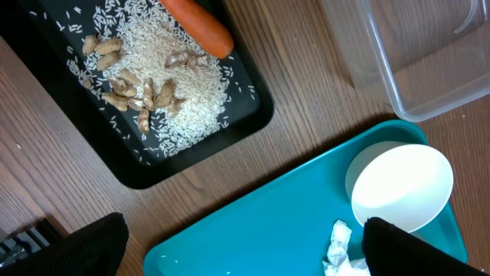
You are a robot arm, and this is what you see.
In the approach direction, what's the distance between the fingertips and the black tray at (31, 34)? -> Something like 192 millimetres.
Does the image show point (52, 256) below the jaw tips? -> Yes.
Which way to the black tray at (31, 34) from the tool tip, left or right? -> Left for the black tray at (31, 34).
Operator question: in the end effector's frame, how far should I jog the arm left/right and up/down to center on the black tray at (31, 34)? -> Go 211 millimetres to the left and 58 millimetres up.
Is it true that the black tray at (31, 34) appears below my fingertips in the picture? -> No.
